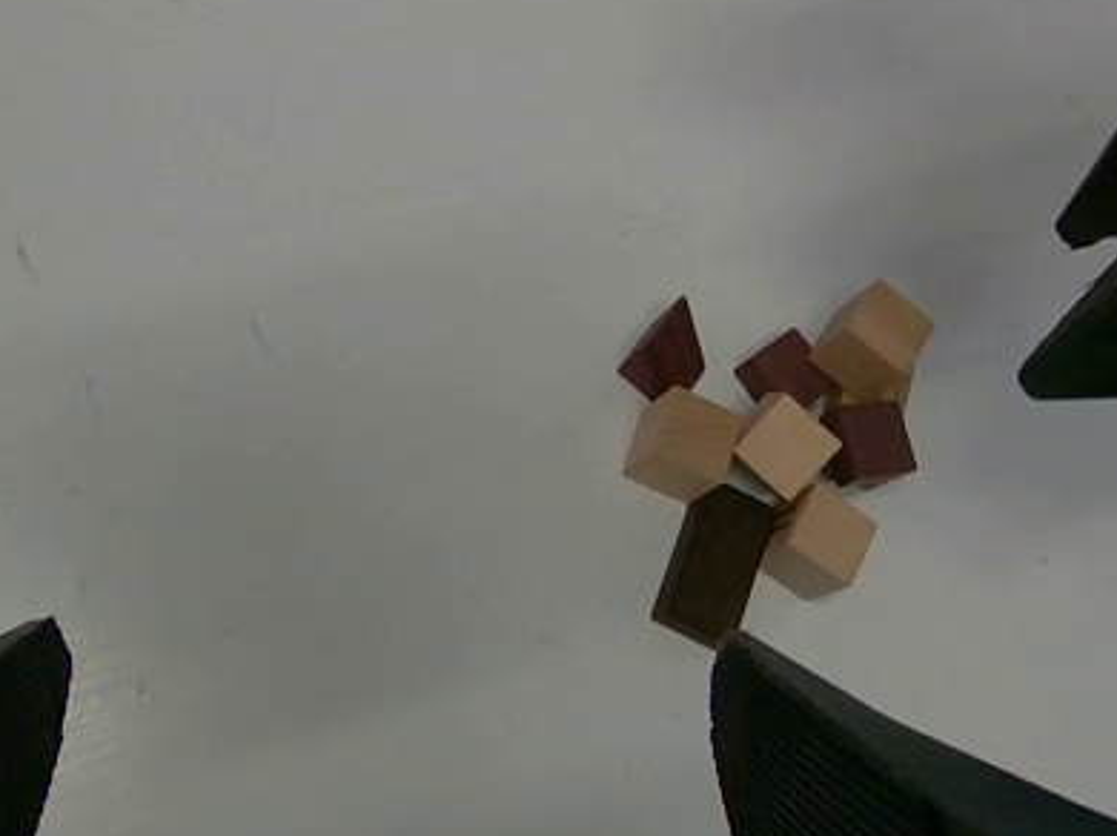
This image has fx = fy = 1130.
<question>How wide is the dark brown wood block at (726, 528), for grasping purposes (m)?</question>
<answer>Just about 0.031 m.</answer>
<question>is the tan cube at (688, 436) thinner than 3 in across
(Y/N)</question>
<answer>Y</answer>
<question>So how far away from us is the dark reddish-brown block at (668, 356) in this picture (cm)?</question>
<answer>The depth is 43.6 cm.</answer>
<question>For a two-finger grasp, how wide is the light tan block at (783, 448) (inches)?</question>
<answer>roughly 1.2 in</answer>
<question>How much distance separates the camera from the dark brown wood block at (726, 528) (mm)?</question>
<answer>About 424 mm from the camera.</answer>
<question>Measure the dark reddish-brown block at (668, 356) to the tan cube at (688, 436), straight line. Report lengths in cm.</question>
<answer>Straight line: 3.9 cm.</answer>
